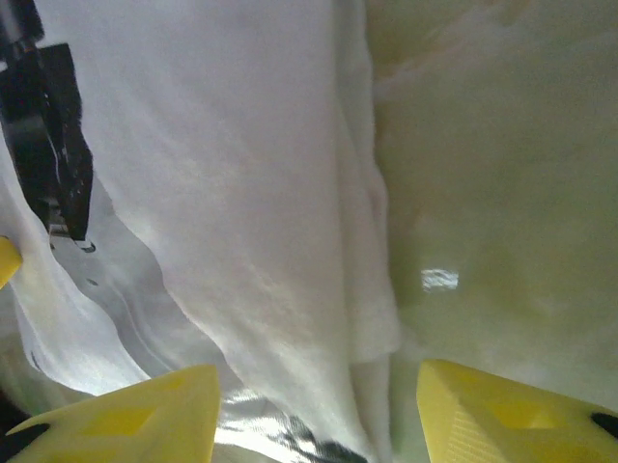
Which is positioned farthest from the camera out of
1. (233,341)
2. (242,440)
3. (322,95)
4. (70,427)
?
(242,440)

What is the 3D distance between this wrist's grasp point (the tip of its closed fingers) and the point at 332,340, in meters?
0.010

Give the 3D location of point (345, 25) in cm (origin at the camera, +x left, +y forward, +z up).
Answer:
(-0.8, 9.1, 5.0)

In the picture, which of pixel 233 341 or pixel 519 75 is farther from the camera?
pixel 233 341

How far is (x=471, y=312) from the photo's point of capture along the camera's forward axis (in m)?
0.104

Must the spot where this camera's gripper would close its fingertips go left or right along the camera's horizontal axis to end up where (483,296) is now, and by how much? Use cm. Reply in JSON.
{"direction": "right", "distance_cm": 4.4}

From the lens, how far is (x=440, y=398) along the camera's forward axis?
0.078 m

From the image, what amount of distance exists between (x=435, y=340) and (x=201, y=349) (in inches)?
2.84

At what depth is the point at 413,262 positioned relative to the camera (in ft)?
0.354

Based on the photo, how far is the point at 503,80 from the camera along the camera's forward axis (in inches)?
3.17

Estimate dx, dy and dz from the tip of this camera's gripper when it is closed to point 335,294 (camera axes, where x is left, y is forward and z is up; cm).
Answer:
(-0.4, 0.2, 2.1)

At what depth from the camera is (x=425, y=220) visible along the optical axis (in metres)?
0.101

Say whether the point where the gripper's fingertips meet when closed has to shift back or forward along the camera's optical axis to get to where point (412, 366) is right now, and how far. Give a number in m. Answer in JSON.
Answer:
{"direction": "forward", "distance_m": 0.029}

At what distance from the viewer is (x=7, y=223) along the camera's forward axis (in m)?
0.164

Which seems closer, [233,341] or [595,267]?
[595,267]

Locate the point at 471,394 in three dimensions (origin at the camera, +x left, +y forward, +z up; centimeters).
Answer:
(-3.1, 7.1, -3.1)

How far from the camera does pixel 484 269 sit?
0.322 feet

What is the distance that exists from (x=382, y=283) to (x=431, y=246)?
1.7cm

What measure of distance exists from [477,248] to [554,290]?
0.020 m

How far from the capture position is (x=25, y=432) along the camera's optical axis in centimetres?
6.2

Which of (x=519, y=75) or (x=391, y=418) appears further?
(x=391, y=418)

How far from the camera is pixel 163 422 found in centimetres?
6.4

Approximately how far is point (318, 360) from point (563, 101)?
8.3 cm

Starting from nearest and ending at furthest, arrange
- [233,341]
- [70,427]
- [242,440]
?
[70,427], [233,341], [242,440]

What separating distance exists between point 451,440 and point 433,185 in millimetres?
58

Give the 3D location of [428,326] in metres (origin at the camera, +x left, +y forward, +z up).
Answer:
(-0.035, 0.113, -0.029)
